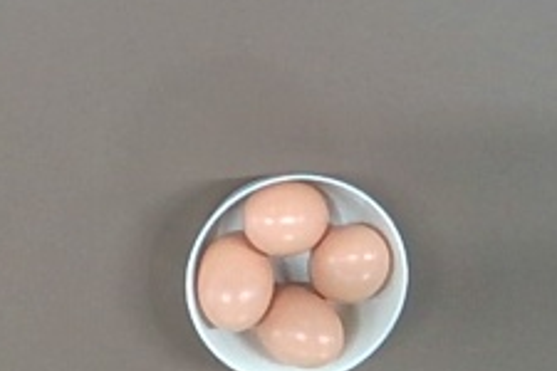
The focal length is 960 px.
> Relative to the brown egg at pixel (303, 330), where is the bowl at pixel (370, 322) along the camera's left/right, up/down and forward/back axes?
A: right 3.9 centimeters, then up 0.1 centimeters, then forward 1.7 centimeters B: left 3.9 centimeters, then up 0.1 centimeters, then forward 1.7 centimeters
A: right 3.9 centimeters, then up 0.1 centimeters, then forward 1.7 centimeters
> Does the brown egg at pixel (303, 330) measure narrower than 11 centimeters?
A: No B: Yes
B: Yes
